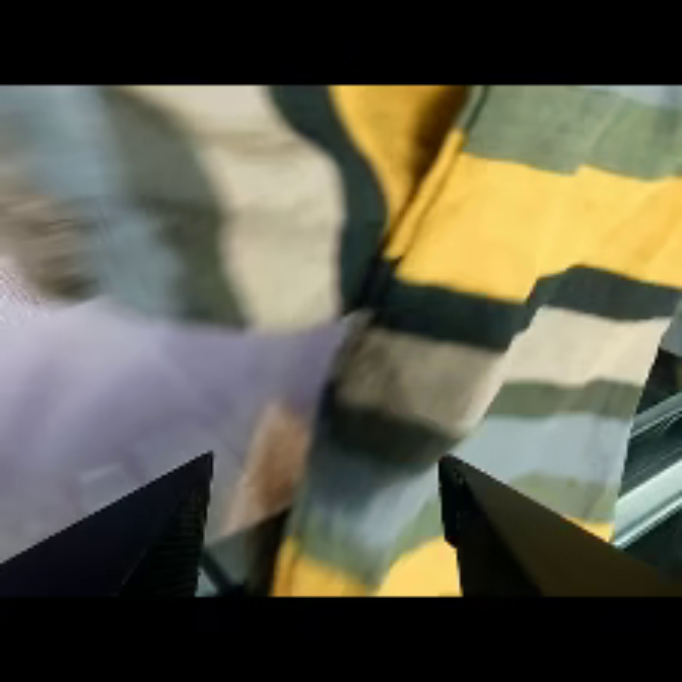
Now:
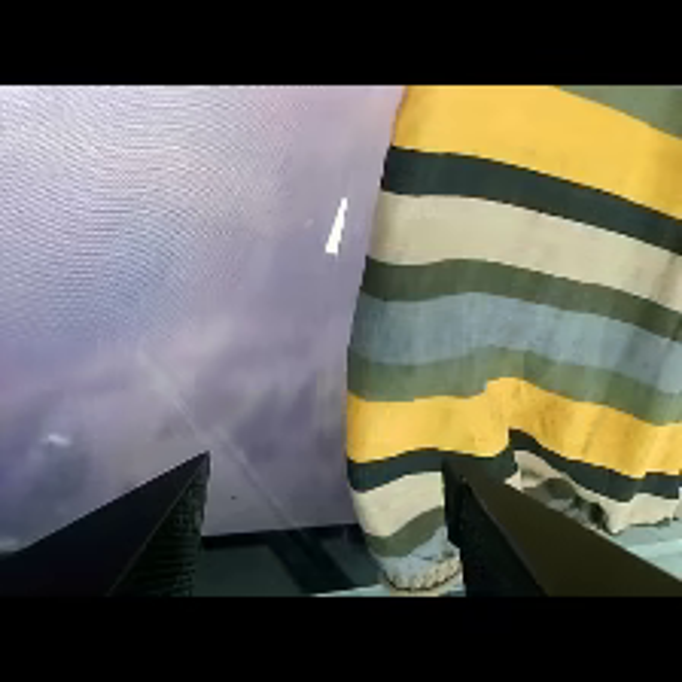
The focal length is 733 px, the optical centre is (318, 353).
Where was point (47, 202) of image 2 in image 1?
out of view
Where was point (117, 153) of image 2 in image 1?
out of view
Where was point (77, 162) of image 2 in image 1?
out of view
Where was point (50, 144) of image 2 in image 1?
out of view
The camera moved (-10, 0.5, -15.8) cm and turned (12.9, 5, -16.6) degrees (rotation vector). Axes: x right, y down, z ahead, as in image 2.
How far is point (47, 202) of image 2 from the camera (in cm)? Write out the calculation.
Match in image 1: out of view, so can't triangulate
Depth by eye ≈ 21.1 cm
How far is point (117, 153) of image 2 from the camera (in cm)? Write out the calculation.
Match in image 1: out of view, so can't triangulate
Depth by eye ≈ 21.5 cm
